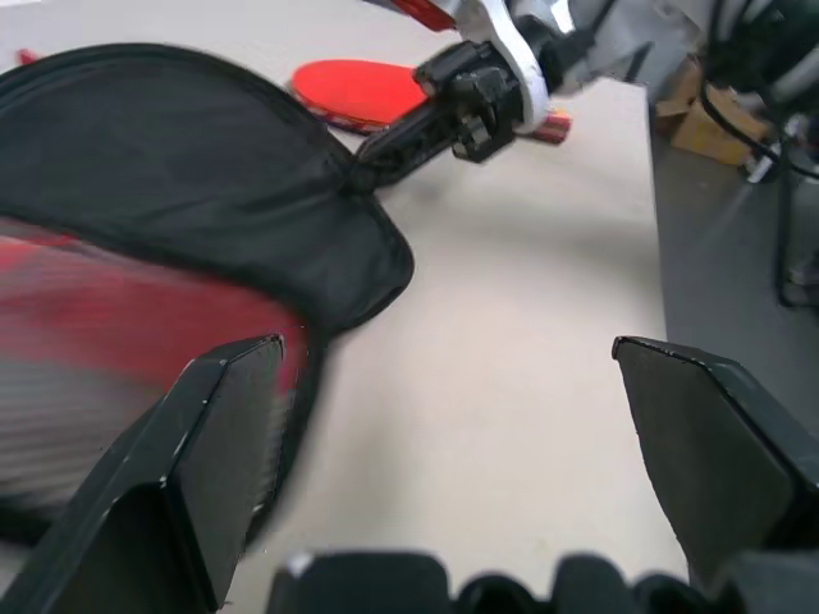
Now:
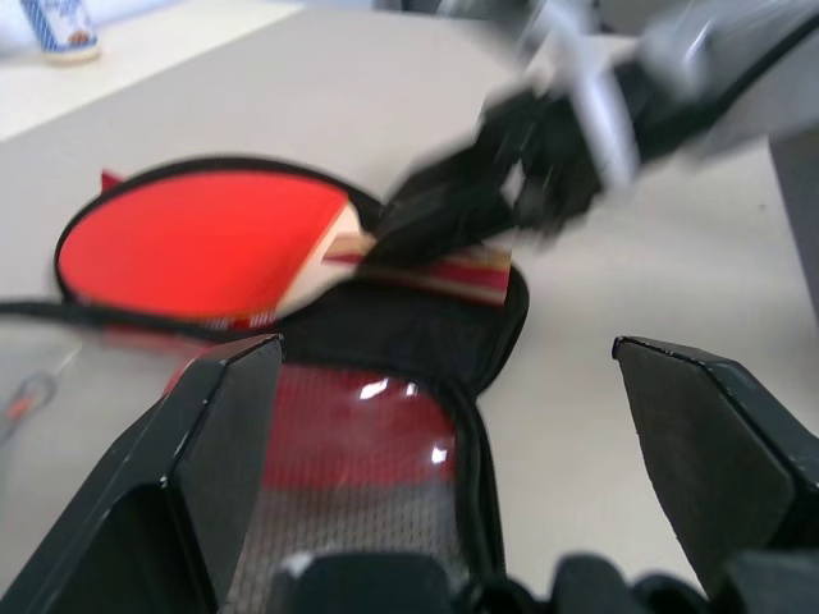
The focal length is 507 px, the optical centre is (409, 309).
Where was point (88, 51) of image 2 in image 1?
out of view
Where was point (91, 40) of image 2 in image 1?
out of view
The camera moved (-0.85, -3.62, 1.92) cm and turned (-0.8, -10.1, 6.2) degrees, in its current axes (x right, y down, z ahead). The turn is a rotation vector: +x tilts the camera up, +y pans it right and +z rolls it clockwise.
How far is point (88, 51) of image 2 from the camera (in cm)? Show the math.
Match in image 1: out of view, so can't triangulate
Estimated depth ≈ 64.2 cm
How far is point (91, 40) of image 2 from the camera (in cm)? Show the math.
Match in image 1: out of view, so can't triangulate
Estimated depth ≈ 64.2 cm
